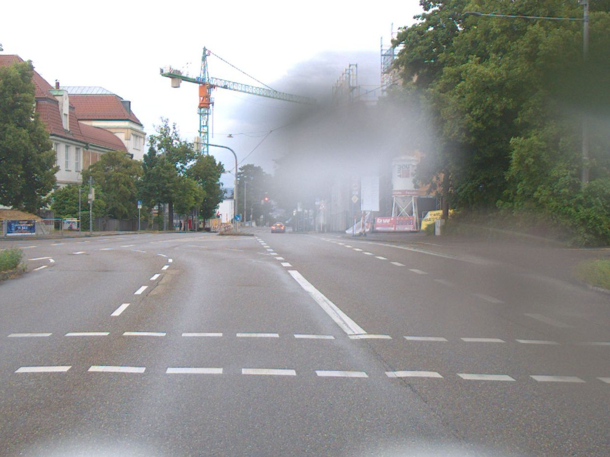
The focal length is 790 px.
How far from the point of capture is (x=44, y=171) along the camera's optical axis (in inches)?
2309

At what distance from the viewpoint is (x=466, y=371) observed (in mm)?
7898

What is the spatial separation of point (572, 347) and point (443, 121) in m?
31.9

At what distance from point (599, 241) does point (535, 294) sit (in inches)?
796

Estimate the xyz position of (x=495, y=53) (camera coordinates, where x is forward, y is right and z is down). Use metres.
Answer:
(40.42, 9.58, -8.45)

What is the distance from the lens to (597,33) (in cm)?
3803

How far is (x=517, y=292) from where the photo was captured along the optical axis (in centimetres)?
1618

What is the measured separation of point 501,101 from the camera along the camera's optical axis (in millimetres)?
38252

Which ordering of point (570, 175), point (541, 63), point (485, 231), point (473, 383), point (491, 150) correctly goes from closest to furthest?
point (473, 383)
point (570, 175)
point (541, 63)
point (491, 150)
point (485, 231)

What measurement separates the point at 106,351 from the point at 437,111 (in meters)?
34.2

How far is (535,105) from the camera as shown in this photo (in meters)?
37.5

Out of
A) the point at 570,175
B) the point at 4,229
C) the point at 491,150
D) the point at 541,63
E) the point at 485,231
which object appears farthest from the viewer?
the point at 4,229

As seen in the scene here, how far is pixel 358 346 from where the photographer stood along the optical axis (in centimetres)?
908

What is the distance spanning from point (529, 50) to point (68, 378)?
34.3 metres

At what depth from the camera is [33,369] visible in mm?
7309

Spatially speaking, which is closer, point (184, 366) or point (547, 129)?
point (184, 366)

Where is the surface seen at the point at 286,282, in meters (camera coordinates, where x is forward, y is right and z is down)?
(17.02, -0.40, 1.10)

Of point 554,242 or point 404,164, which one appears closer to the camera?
point 554,242

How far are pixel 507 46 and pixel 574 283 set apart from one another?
2365 cm

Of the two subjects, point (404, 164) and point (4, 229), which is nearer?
point (4, 229)

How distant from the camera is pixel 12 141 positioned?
55607mm

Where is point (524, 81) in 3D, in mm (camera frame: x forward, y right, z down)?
(37901, 10325, -6641)

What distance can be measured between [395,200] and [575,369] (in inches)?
2536
